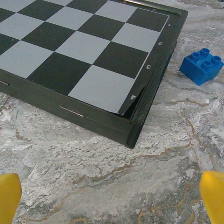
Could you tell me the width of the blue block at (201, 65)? about 0.040 m
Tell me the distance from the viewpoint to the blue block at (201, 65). about 0.199 m
